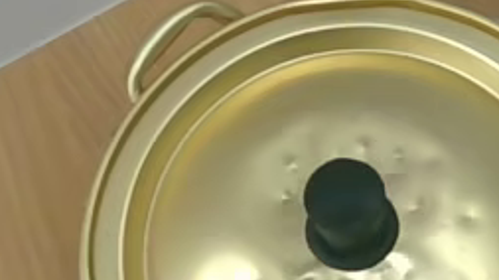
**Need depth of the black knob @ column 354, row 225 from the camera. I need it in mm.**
It's about 210 mm away.

